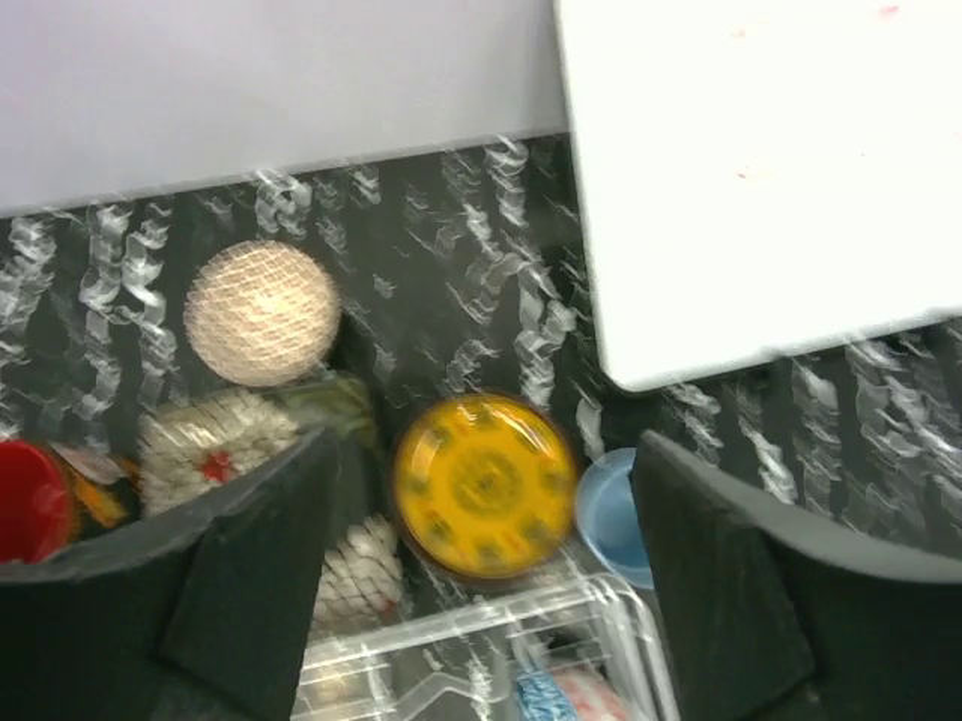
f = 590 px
Operator: Is the blue bowl near (606,517) within 10 centimetres of the gripper fingertips along a straight line?
Robot: No
Operator: What is the camera-frame offset (left/right, up/down, forward/back) of the yellow plate near (486,472) relative to the blue bowl near (606,517)? (in cm) No need to be exact.
Robot: 8 left, 1 up, 10 forward
